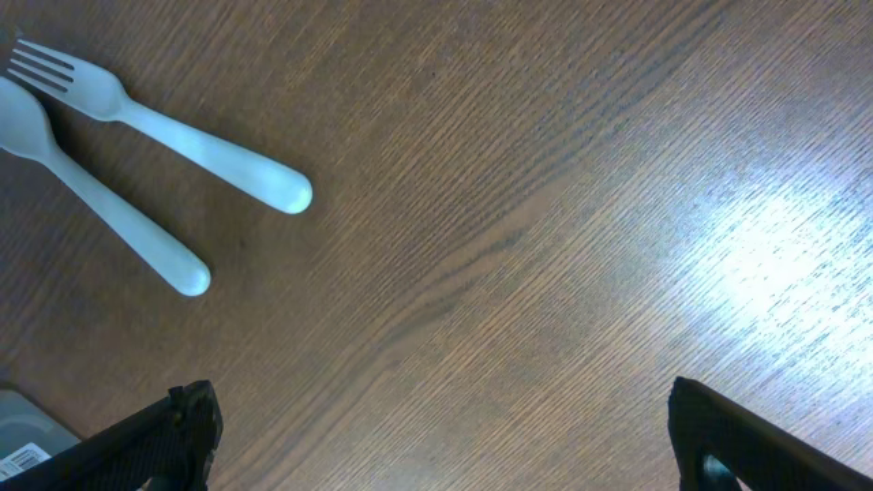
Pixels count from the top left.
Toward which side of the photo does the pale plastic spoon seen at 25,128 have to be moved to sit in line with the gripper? Right.
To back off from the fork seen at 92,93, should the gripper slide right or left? Right.
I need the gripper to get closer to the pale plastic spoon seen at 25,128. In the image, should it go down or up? Up.
